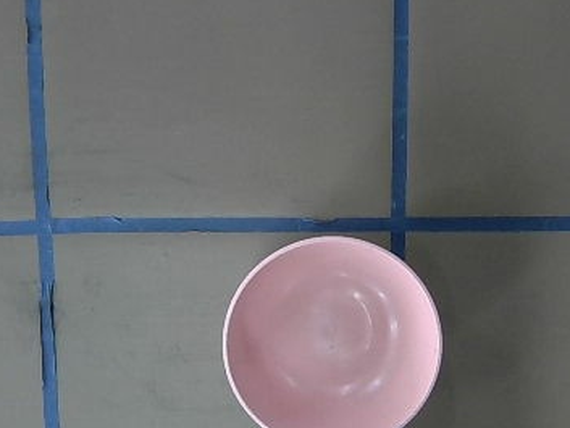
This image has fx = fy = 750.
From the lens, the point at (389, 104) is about 49.8 centimetres away.
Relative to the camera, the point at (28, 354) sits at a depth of 51.9 centimetres.
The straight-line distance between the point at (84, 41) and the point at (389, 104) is 20.5 centimetres.
